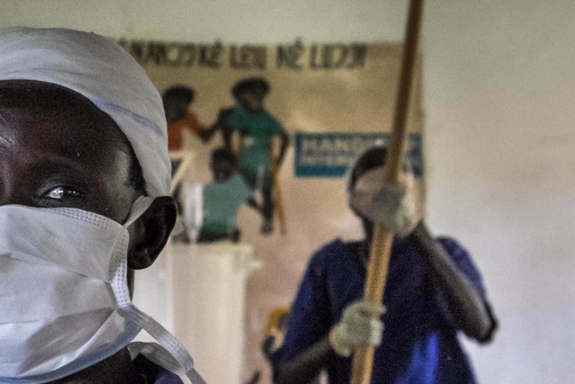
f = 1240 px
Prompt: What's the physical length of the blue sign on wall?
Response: 0.35 metres

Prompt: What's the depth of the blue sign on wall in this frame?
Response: 3.40 metres

